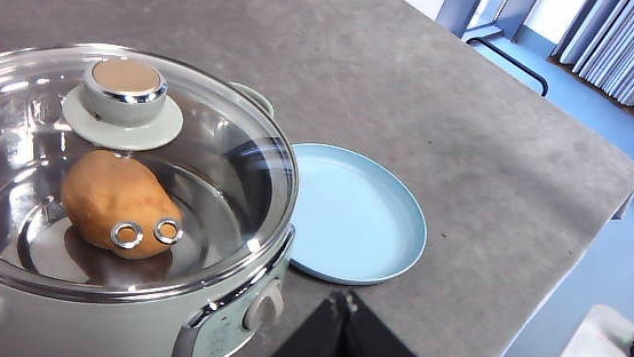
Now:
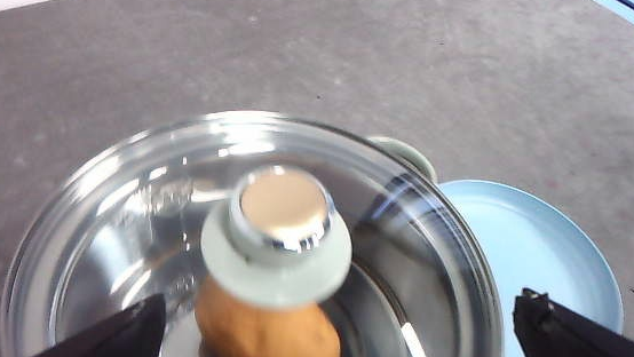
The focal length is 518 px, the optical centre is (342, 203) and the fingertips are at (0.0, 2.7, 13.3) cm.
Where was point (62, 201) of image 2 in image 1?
out of view
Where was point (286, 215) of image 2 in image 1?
[129, 87]
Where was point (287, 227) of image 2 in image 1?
[128, 91]
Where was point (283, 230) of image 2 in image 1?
[124, 91]
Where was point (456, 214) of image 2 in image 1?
[280, 129]
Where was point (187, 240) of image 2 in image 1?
[65, 151]
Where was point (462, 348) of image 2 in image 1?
[269, 210]
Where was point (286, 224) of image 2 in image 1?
[127, 90]
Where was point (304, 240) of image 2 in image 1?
[139, 97]
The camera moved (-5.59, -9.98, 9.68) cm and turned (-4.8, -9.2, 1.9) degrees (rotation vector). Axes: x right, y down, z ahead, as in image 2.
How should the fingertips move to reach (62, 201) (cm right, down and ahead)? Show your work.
Same point in image 1: out of view, so can't triangulate
Estimated depth ≈ 27.7 cm
Right of the camera = (x - centre x) · depth / focal length = (62 - 342) · 27.7 / 518 = -15.0 cm
Down from the camera = (y - centre y) · depth / focal length = (201 - 203) · 27.7 / 518 = -0.1 cm
From the fingertips = (right, down, depth) - fingertips = (-15.0, -0.1, 27.7) - (0.0, 2.7, 13.3) = (-15.0, -2.8, 14.4) cm
Between the fingers? no
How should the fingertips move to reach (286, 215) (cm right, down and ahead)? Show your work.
Same point in image 1: (129, 87)
Lens distortion: small
With the camera's turn undone = (129, 87) rotated by (4.8, 9.2, -1.9) degrees = (213, 53)
Parallax in y = 53 - 215 = -162 px
Pixels from centre = 53 - 203 = -150 px
Depth = (focal length · move down - pixels from centre · move ahead) / parallax = (518 · (-9.98) - (-150) · 9.68) / (-162) = (-5169.64 - (-1452)) / (-162) = -3717.64 / (-162) = 22.9 cm
Right of the camera = (x - centre x) · depth / focal length = (286 - 342) · 22.9 / 518 = -2.5 cm
Down from the camera = (y - centre y) · depth / focal length = (215 - 203) · 22.9 / 518 = 0.5 cm
From the fingertips = (right, down, depth) - fingertips = (-2.5, 0.5, 22.9) - (0.0, 2.7, 13.3) = (-2.5, -2.2, 9.6) cm
Between the fingers? no
